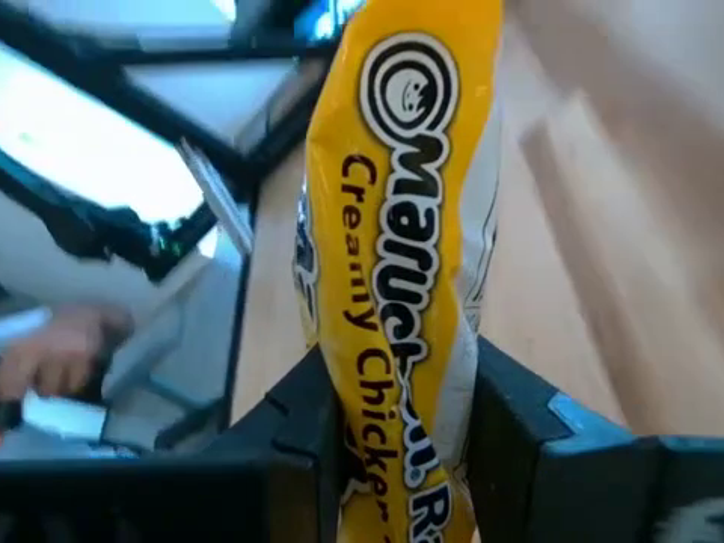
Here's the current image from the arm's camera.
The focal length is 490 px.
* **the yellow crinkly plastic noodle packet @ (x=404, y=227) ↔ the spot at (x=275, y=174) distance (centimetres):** 56.0
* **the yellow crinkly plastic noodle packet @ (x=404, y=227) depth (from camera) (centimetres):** 7.0
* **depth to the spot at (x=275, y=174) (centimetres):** 60.7
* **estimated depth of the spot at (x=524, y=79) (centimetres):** 33.2
